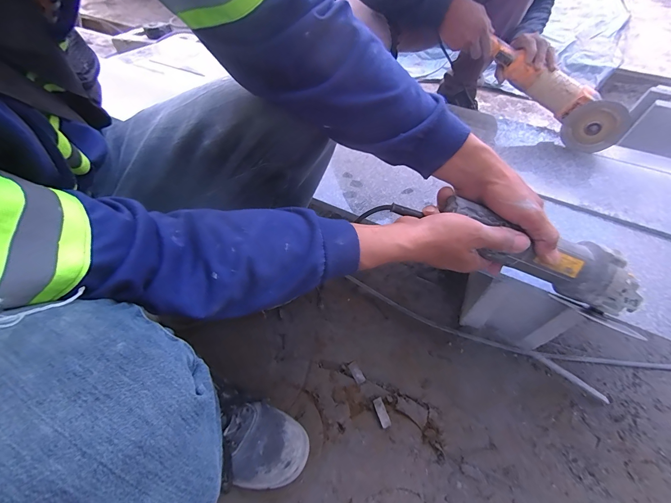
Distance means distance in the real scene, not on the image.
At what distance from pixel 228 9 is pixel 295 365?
53.0cm

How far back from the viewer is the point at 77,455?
3.80 inches

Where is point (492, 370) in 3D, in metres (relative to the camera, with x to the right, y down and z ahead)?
(0.290, 0.221, 0.564)

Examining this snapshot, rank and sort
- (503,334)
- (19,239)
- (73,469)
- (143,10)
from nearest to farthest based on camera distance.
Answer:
1. (73,469)
2. (19,239)
3. (503,334)
4. (143,10)

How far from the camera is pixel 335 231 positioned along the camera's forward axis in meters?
0.316

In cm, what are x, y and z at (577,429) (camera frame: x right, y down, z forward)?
(40.8, 30.1, 51.5)

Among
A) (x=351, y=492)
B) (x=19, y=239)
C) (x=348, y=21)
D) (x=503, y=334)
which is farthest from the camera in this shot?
(x=503, y=334)

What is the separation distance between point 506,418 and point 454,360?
117 mm

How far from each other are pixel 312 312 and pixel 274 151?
14.59 inches

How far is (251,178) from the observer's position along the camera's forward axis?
0.395 m

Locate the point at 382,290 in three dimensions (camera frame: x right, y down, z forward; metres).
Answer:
(0.106, 0.087, 0.685)

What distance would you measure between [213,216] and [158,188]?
105mm

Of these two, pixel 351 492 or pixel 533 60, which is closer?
pixel 351 492

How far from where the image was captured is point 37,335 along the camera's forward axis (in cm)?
12.8

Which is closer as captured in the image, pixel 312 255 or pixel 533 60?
pixel 312 255

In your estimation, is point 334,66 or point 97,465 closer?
point 97,465

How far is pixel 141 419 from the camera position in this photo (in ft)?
0.365

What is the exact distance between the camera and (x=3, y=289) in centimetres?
14.5

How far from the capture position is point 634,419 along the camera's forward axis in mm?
520

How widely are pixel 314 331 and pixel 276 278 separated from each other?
1.194 ft

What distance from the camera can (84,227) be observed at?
188mm

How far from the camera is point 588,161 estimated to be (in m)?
0.654

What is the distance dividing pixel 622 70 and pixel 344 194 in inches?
60.86
